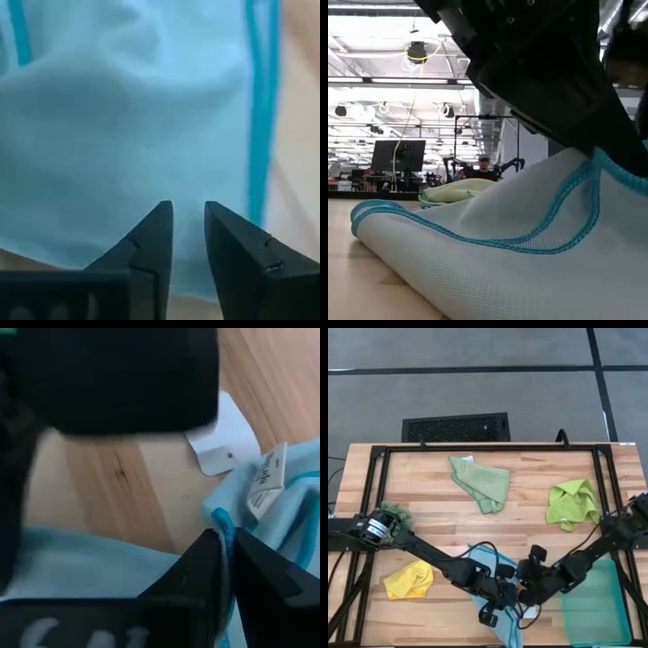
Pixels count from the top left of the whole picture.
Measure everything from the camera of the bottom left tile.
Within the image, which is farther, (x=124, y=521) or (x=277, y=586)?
(x=124, y=521)

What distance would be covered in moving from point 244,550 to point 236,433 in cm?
9.5

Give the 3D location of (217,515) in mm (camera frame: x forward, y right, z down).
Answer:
(126, 26, 12)

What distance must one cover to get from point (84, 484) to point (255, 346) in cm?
13.6

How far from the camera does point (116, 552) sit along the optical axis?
0.140 metres

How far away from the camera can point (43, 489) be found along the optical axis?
0.160m

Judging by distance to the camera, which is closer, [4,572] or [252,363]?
[4,572]

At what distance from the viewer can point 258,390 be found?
16.8 cm

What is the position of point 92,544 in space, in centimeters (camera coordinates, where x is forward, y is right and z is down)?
(14.2, -3.1, 2.7)

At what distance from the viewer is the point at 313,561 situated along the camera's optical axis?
0.134 m

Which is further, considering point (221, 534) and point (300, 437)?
point (300, 437)

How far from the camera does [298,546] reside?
0.442ft

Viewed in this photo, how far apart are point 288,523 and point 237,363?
0.346ft

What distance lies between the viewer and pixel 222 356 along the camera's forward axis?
177mm

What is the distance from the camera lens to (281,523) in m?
0.131

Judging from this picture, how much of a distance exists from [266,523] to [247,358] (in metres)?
0.108

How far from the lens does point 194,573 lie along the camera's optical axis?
0.068 m
